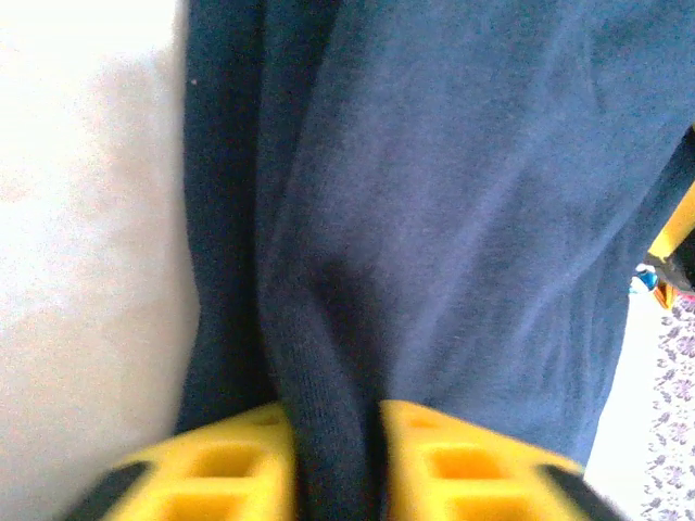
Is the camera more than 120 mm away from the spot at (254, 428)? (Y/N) N
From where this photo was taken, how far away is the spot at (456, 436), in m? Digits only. 0.073
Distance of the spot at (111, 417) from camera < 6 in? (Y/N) Y
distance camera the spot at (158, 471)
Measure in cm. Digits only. 6.2
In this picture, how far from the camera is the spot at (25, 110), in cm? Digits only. 6.0
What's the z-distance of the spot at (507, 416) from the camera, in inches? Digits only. 6.4
